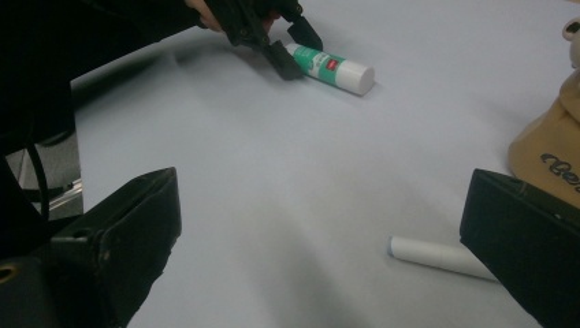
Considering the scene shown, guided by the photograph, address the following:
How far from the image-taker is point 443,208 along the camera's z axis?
18.6 cm

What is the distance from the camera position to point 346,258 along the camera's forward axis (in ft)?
0.58

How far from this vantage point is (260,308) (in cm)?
17.0

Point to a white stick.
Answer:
(441,256)

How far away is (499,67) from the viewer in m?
0.26

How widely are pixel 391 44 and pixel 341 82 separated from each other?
0.09 m

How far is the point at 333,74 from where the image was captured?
27.0 cm

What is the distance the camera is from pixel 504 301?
14.9 cm

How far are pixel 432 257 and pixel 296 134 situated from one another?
141 millimetres

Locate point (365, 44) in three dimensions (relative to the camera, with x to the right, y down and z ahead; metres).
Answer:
(0.084, -0.132, 0.323)

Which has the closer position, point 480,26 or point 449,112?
point 449,112

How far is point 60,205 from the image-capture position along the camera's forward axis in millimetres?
1061

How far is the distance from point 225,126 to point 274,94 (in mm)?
59

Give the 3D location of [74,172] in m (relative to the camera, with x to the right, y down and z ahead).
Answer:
(-0.847, 0.032, 1.165)

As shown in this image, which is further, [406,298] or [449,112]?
[449,112]

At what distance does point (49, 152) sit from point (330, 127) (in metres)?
1.50

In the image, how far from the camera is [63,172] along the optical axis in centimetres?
117.8

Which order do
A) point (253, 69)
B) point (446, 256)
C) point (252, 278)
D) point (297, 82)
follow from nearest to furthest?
point (446, 256)
point (252, 278)
point (297, 82)
point (253, 69)
